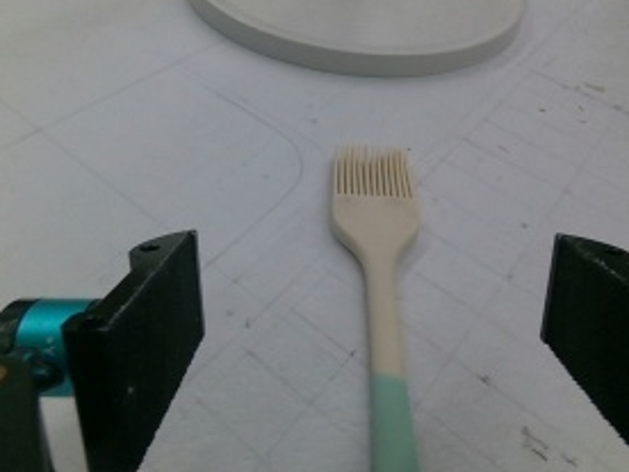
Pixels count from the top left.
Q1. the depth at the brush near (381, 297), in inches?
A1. 6.3 in

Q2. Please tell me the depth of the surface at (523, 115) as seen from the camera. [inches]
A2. 9.5 in

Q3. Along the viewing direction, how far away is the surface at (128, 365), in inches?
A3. 2.9 in

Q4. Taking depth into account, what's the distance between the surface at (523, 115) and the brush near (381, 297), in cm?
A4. 13.8 cm

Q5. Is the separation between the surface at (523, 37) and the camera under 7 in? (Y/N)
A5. N

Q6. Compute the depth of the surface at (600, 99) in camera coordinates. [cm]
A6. 25.5 cm

